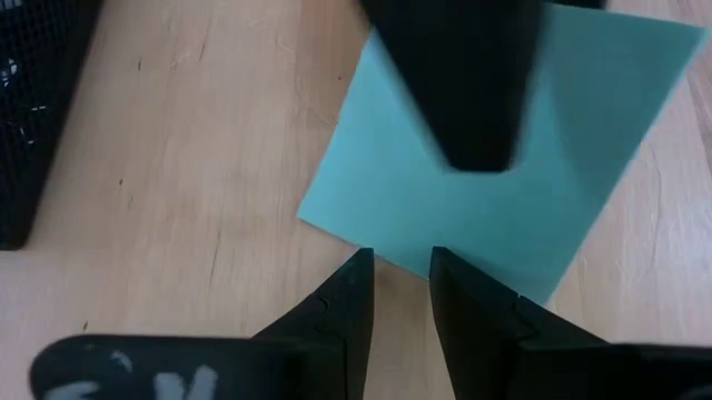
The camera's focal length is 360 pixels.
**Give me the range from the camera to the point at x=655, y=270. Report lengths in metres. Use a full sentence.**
The point at x=655, y=270 has a depth from the camera of 0.106 m.

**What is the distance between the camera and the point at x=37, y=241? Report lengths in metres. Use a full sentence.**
The point at x=37, y=241 lies at roughly 0.113 m from the camera.

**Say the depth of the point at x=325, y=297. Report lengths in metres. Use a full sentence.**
In camera coordinates, the point at x=325, y=297 has a depth of 0.071 m.

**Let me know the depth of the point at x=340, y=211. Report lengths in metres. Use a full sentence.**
Seen from the camera, the point at x=340, y=211 lies at a depth of 0.114 m.

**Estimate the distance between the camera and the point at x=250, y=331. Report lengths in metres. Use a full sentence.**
Relative to the camera, the point at x=250, y=331 sits at a depth of 0.104 m.

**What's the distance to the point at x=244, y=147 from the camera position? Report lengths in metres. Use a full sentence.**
The estimated depth of the point at x=244, y=147 from the camera is 0.120 m.

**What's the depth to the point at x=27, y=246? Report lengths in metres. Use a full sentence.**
The estimated depth of the point at x=27, y=246 from the camera is 0.112 m.

